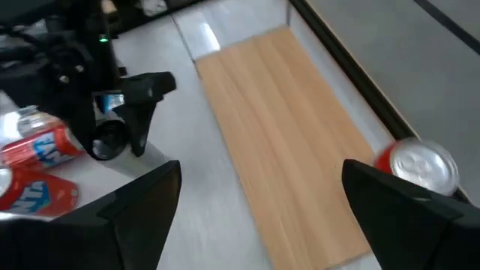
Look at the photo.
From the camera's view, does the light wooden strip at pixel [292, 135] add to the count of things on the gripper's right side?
Yes.
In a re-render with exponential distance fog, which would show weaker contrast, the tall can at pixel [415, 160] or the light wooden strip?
The light wooden strip.
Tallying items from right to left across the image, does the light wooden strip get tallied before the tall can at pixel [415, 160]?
No.
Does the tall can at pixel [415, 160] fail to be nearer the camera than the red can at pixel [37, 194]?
No.
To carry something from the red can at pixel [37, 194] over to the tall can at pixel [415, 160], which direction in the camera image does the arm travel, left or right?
Right.
